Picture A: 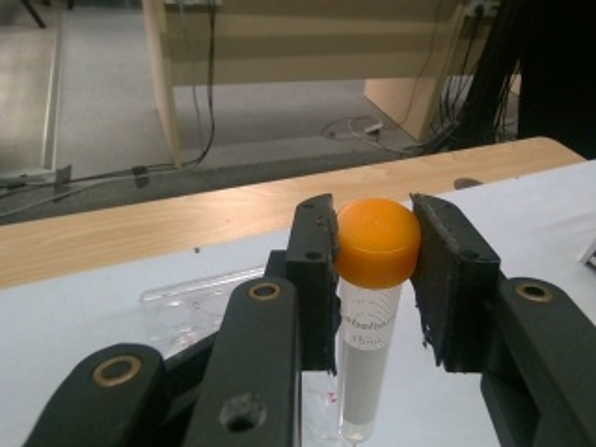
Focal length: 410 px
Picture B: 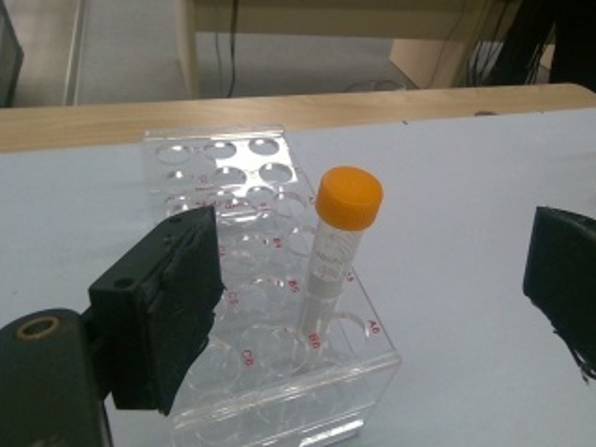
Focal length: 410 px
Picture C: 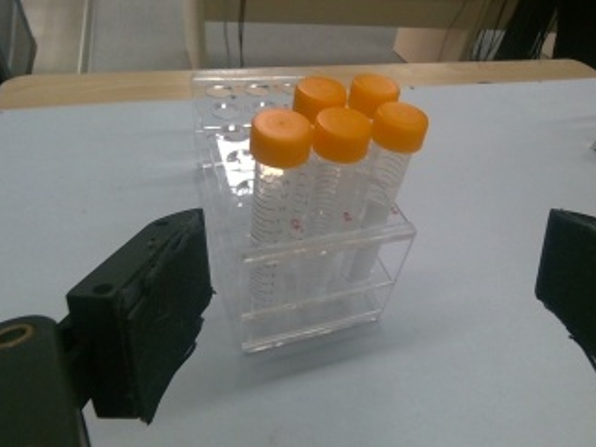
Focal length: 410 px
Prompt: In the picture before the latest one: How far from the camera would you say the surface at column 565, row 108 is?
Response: That's 528 millimetres.

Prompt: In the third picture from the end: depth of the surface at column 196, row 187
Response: Approximately 1548 millimetres.

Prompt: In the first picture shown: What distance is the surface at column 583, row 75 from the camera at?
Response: Roughly 1136 millimetres.

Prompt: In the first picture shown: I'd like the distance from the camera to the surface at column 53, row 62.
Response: Estimated at 2346 millimetres.

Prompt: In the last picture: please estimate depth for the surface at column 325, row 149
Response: 142 millimetres.

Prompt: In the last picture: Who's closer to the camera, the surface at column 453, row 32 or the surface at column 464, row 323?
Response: It's the surface at column 464, row 323.

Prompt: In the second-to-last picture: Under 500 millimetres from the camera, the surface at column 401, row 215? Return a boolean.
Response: True

